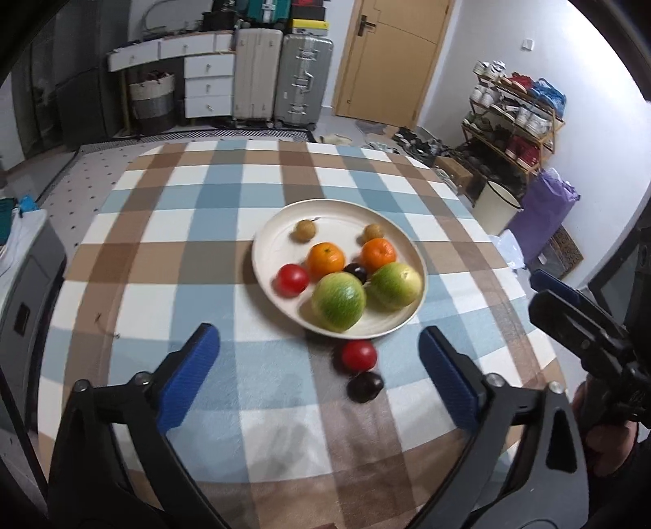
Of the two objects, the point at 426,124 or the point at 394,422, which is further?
the point at 426,124

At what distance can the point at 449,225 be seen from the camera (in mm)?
471

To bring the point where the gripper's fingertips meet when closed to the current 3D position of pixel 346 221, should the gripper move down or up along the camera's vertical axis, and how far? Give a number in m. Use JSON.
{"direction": "up", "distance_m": 0.088}

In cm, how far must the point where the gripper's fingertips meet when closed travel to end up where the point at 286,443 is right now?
15.1

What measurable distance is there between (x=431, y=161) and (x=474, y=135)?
0.455 metres

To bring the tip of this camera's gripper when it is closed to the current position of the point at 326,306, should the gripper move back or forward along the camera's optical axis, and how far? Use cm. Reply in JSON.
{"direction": "forward", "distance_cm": 11.2}

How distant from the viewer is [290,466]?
0.166 m

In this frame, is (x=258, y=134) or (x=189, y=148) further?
(x=258, y=134)

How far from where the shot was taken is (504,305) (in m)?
0.347

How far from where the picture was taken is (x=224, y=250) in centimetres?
32.3

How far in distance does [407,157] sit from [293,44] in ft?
4.550

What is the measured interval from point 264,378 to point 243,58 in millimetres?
1906

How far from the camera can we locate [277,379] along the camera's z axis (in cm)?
22.6

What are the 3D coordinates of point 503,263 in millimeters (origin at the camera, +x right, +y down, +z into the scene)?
(393, 19, 427)

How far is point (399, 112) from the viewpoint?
8.449 ft

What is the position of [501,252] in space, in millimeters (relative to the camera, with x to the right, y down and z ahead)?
(1124, -17, 1242)

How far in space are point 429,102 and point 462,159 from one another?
1368mm

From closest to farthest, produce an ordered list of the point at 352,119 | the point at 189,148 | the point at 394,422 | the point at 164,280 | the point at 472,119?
the point at 394,422
the point at 164,280
the point at 189,148
the point at 472,119
the point at 352,119

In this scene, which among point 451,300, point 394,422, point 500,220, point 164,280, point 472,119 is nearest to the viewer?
point 394,422

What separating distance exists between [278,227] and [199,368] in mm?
273

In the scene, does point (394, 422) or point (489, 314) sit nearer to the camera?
point (394, 422)

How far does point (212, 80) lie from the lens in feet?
4.539

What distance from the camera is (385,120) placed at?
2.624m

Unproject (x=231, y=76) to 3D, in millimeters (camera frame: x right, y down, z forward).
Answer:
(-629, -1291, 1394)

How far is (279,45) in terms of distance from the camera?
1275 millimetres

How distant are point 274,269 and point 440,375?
0.817ft

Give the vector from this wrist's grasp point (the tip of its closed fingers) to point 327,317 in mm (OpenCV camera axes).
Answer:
(9, 27, 113)
